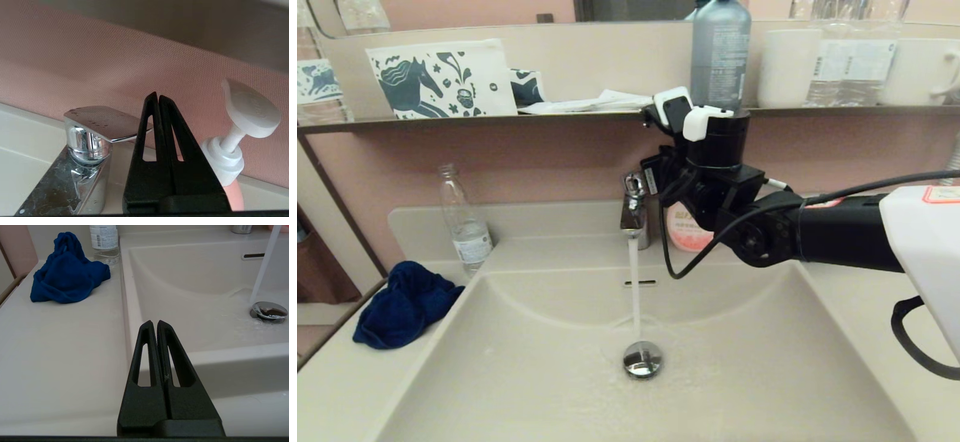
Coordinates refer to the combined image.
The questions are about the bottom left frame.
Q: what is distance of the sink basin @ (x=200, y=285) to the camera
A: It's about 47.0 centimetres away.
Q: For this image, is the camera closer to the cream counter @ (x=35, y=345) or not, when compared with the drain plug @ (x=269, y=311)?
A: yep
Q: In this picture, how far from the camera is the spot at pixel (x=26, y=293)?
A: Somewhere near 36.9 centimetres.
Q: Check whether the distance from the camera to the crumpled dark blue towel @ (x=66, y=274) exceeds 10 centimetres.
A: yep
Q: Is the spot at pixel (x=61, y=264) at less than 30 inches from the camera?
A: yep
